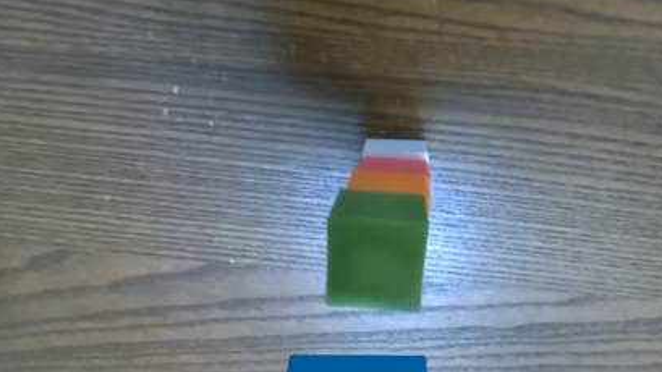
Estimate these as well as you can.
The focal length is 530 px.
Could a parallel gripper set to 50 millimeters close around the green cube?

yes

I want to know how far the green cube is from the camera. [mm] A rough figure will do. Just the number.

138

